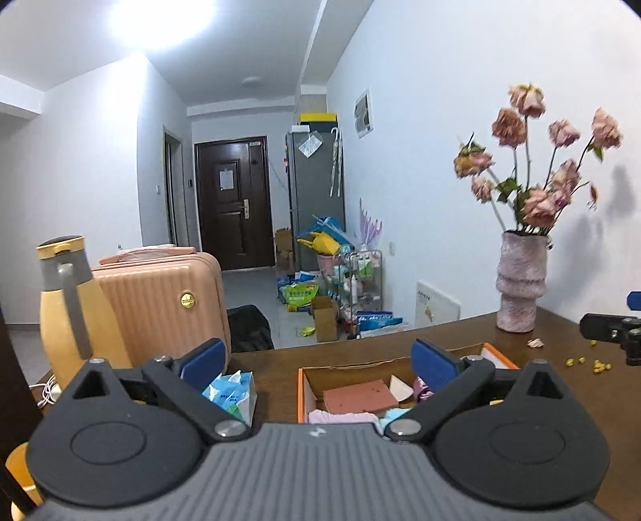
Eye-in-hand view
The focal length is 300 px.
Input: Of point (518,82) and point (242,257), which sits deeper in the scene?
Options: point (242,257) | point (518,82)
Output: point (242,257)
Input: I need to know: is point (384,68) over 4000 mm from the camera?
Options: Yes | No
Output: No
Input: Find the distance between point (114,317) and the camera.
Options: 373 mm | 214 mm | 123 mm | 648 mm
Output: 373 mm
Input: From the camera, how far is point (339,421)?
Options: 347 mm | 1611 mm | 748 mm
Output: 347 mm
